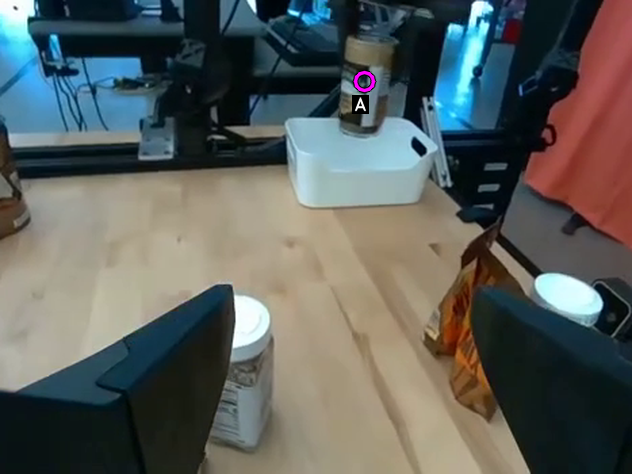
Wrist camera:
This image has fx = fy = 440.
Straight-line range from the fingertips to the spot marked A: 17.2 in.
